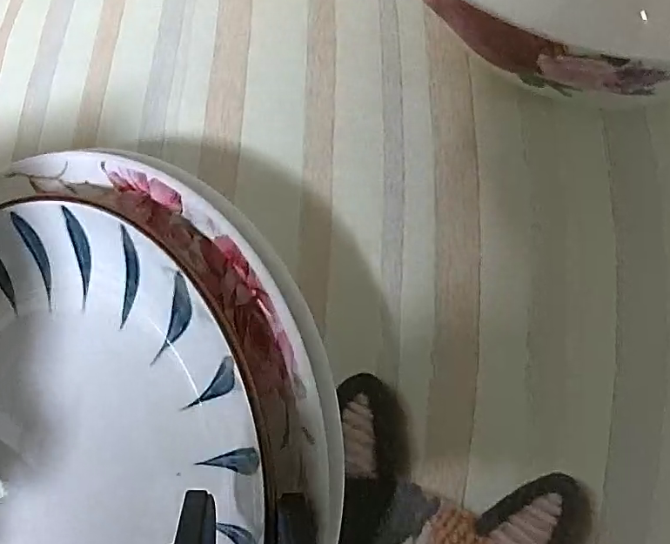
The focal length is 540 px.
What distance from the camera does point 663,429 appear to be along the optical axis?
149 mm

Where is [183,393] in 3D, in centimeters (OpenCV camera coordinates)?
(-4.4, 3.5, 15.0)

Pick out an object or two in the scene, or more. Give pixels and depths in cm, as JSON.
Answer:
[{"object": "stacked plates", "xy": [90, 407], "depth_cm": 16.0}]

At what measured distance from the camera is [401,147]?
0.184 m

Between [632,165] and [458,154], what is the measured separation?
0.064 metres

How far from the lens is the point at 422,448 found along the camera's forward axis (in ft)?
0.535

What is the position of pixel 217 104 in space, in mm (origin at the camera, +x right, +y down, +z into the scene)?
(-43, -67, 202)

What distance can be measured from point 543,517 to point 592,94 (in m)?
0.127

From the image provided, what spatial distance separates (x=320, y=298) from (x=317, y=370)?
2.13 inches

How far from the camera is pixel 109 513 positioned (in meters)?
0.151

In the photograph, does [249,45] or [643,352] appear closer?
[643,352]

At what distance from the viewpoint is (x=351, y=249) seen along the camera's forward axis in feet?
0.592

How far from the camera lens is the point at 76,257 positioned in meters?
0.157

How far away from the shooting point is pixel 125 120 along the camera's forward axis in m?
0.210

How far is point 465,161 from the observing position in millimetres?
179

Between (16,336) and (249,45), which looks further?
(249,45)

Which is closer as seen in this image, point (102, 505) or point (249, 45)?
point (102, 505)

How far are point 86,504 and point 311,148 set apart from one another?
5.80 inches
